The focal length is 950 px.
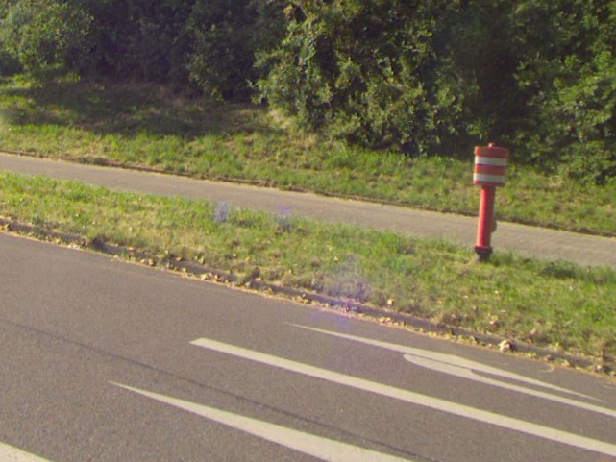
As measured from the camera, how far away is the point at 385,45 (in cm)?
2017

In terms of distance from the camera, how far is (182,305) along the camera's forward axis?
331 inches

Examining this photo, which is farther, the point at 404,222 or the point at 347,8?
the point at 347,8

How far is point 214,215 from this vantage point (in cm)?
1238

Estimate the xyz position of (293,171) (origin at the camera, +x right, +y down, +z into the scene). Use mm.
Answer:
(-300, -1085, 18382)

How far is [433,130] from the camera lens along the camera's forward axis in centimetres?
1902

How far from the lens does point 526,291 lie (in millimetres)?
10142

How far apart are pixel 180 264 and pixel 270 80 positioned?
37.0 feet

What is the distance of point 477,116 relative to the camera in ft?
64.4

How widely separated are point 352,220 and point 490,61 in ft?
24.3

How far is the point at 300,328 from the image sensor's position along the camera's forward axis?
27.4 feet

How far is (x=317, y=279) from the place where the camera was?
391 inches

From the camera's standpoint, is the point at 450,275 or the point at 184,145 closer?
the point at 450,275

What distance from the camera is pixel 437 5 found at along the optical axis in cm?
2004

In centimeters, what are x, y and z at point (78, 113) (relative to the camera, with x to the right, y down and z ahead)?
(-563, -274, 2284)

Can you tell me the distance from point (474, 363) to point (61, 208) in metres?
5.87

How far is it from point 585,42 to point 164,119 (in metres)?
9.00

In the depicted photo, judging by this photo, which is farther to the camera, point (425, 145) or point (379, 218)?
point (425, 145)

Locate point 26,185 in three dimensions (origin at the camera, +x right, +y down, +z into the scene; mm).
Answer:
(-4079, -600, 13445)

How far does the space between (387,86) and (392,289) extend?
10.8 meters

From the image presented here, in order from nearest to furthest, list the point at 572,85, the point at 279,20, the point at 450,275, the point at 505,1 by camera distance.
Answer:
the point at 450,275 < the point at 572,85 < the point at 505,1 < the point at 279,20

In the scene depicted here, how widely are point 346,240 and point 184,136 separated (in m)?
9.78

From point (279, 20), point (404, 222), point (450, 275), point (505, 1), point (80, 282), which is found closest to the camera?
point (80, 282)
